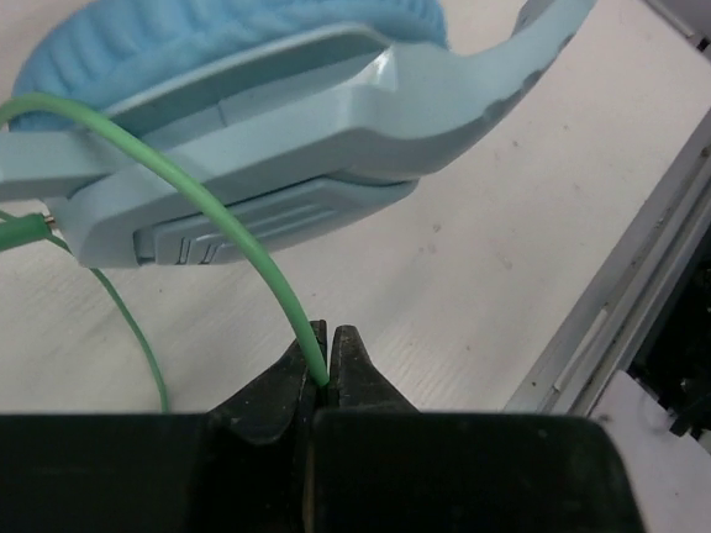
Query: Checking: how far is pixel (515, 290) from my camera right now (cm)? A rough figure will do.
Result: Approximately 33 centimeters.
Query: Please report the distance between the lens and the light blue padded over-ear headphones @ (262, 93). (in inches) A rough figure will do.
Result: Approximately 4 inches.
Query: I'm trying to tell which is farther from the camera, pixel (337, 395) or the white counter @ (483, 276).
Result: The white counter @ (483, 276).
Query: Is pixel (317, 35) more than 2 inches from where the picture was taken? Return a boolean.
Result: True
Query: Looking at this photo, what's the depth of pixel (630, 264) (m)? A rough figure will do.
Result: Approximately 0.36 meters.
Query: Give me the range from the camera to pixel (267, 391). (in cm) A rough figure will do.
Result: Approximately 9 centimeters.
